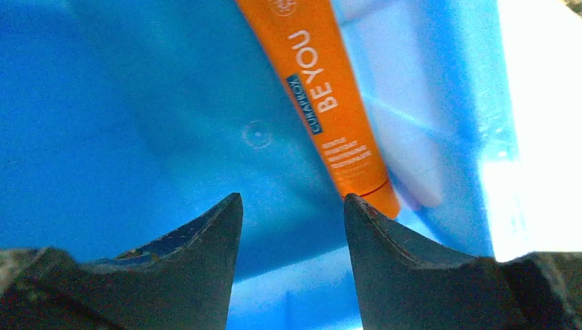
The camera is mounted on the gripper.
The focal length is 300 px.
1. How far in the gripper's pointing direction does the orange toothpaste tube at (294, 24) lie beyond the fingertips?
That'd be 5 cm.
